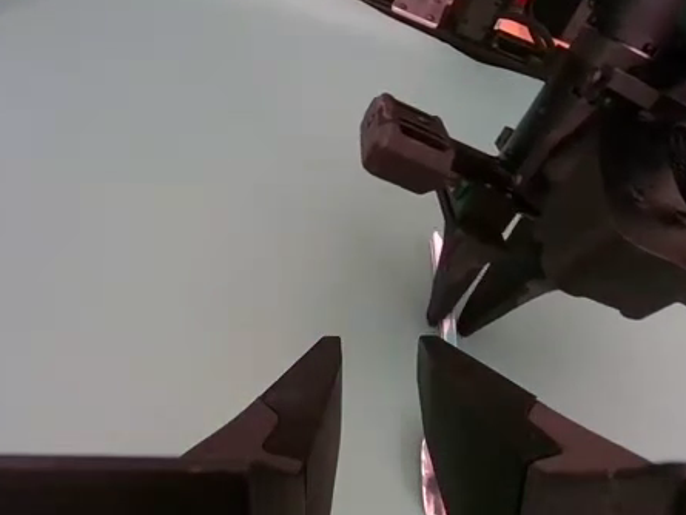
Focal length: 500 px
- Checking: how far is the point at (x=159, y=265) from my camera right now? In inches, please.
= 10.0
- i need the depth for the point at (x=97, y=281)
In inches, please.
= 9.4
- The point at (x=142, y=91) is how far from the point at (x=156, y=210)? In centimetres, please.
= 11.2
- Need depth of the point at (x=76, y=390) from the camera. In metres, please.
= 0.204
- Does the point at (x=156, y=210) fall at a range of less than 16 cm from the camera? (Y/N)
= N
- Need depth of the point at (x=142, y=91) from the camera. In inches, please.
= 13.4
